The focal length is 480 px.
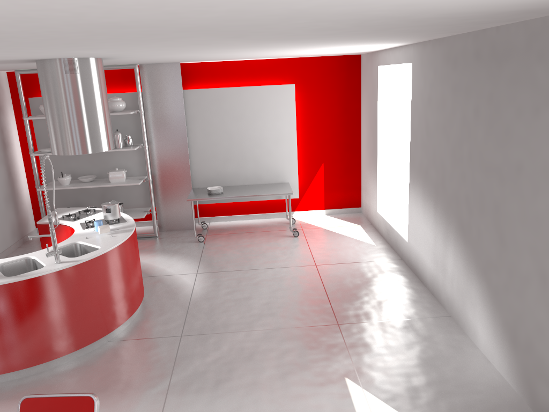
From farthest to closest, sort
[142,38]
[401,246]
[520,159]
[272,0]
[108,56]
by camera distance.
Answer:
1. [401,246]
2. [108,56]
3. [520,159]
4. [142,38]
5. [272,0]

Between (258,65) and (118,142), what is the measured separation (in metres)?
2.46

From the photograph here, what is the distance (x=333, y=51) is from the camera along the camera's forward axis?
6.15 metres

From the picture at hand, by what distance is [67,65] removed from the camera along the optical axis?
15.3 feet

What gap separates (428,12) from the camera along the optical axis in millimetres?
2409

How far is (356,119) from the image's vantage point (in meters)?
7.77

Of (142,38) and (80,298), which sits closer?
(142,38)

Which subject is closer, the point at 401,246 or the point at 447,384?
the point at 447,384

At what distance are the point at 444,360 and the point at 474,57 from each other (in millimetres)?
2480

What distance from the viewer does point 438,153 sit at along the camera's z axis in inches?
184

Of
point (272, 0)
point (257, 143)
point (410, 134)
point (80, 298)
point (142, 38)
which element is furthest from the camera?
point (257, 143)

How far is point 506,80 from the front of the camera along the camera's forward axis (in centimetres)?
337

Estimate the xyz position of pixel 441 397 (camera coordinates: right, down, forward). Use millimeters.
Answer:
(1223, 1404, 3482)

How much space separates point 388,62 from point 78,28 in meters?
4.59

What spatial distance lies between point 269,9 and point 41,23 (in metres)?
1.01

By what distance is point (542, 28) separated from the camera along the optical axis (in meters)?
2.93

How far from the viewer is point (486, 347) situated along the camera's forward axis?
3928 mm

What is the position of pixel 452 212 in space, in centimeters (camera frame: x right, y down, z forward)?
(166, 6, 444)

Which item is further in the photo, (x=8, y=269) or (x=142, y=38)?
(x=8, y=269)

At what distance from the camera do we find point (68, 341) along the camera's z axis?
13.5 ft

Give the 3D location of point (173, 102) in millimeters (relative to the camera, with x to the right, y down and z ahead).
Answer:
(-1518, -1558, 7178)

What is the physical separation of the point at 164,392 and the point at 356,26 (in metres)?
2.99

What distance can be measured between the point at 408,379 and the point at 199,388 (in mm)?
1634
